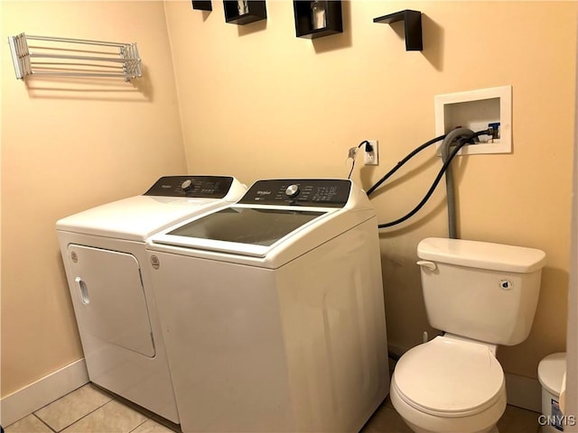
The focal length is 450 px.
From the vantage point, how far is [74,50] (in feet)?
7.06

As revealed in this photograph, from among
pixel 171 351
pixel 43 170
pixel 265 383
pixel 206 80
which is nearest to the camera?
pixel 265 383

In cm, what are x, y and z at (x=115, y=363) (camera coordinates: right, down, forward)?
(-80, 68, 206)

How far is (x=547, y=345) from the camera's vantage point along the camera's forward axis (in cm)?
171

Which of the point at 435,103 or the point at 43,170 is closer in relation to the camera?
the point at 435,103

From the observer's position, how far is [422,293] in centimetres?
200

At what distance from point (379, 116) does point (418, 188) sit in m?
0.35

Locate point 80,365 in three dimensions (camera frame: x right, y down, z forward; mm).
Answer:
(-1060, 761, 2271)

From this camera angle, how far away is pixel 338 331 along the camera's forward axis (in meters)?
1.62

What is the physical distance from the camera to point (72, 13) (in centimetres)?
212

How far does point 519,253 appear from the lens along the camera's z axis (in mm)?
1596

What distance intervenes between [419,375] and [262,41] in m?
1.66

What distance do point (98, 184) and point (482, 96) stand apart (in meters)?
1.83

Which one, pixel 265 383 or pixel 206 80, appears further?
pixel 206 80

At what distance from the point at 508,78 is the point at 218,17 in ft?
4.85

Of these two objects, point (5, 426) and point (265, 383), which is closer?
point (265, 383)

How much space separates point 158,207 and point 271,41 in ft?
3.18

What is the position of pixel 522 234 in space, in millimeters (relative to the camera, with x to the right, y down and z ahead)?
(876, 70, 1675)

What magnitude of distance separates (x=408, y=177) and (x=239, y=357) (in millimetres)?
1021

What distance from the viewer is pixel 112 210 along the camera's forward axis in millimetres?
2055

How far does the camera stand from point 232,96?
7.87 feet

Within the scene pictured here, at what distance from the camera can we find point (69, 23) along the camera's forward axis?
2.12 m

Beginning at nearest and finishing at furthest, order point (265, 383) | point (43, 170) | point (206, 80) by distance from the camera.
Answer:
1. point (265, 383)
2. point (43, 170)
3. point (206, 80)
